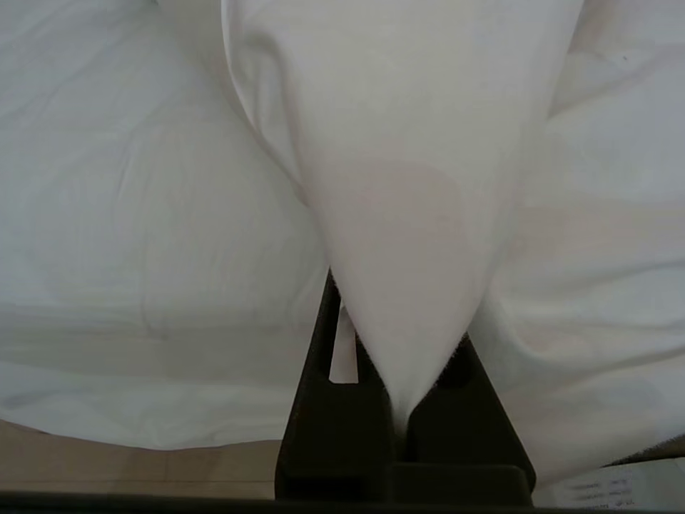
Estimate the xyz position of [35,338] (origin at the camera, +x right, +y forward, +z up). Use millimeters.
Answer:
(-250, 372, -67)

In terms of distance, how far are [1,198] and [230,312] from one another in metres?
0.207

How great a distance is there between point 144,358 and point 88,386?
13.9cm

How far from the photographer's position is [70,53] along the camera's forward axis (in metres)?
0.430

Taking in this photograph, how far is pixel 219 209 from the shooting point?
330 millimetres

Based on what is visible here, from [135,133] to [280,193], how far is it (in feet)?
0.459

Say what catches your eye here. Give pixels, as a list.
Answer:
- duvet (407, 215)

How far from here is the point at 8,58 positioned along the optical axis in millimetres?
437

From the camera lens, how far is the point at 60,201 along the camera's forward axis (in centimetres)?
34.9

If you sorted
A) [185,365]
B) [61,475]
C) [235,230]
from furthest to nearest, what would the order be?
[61,475], [185,365], [235,230]

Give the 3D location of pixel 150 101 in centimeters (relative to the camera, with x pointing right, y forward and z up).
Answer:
(-15.9, 38.4, 12.9)

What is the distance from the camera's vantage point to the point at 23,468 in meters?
0.814

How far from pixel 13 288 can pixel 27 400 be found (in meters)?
0.210

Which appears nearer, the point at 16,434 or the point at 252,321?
the point at 252,321

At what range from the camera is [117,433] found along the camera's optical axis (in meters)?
0.512

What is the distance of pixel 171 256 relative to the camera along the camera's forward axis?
1.077ft

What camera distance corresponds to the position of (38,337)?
0.369m

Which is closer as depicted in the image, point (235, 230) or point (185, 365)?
point (235, 230)
